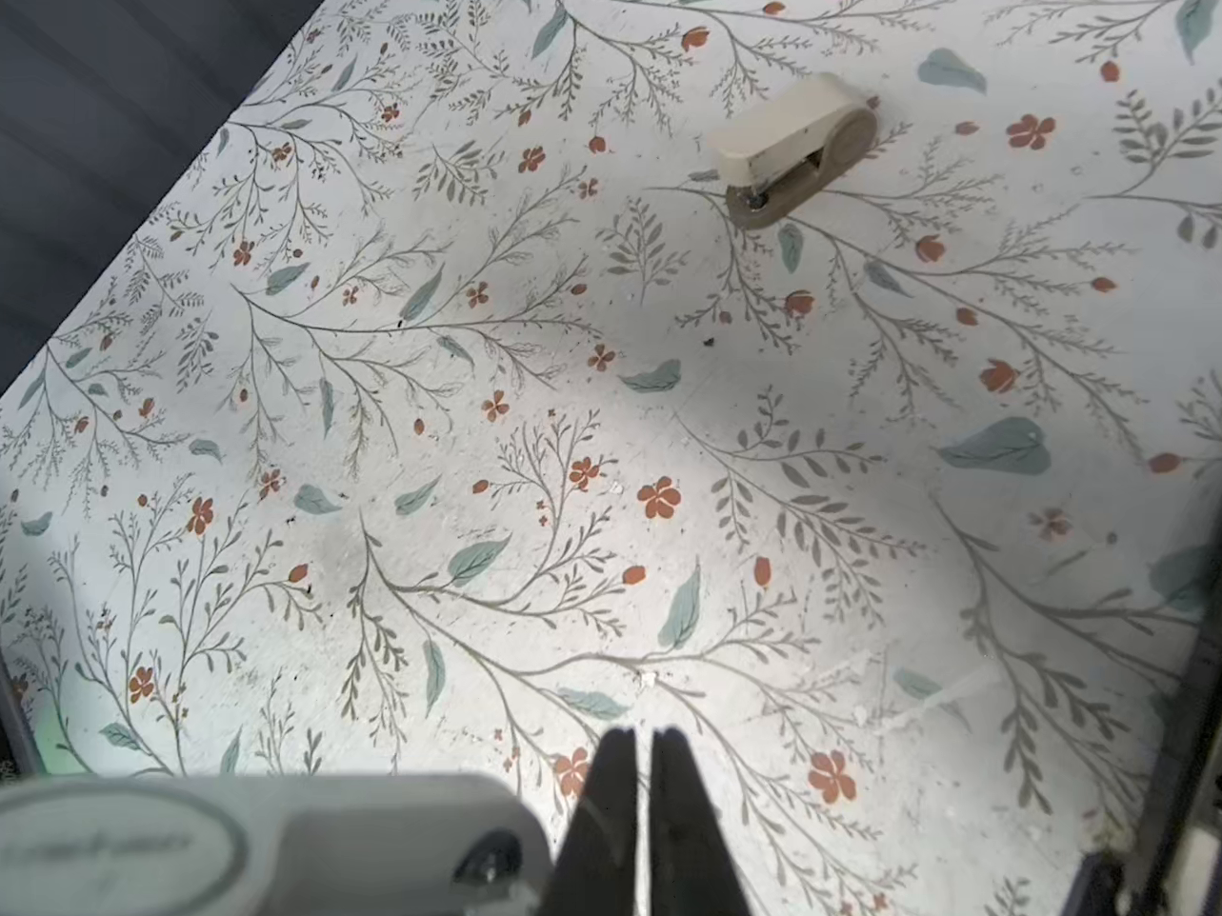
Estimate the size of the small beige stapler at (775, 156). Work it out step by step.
Actual size ≈ 6.2 cm
Edges: (726, 189), (862, 99)
Size in pixels = sqrt((862 - 726)^2 + (189 - 99)^2) = 163 px
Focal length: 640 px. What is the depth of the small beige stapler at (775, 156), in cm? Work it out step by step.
Distance = focal length * actual size / size in pixels = 640 * 6.2 / 163 = 24.3 cm
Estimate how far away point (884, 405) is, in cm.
23.5
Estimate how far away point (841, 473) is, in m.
0.232
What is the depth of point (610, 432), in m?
0.272
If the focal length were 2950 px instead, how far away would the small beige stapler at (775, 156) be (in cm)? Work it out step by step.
Distance = focal length * actual size / size in pixels = 2950 * 6.2 / 163 = 112.2 cm
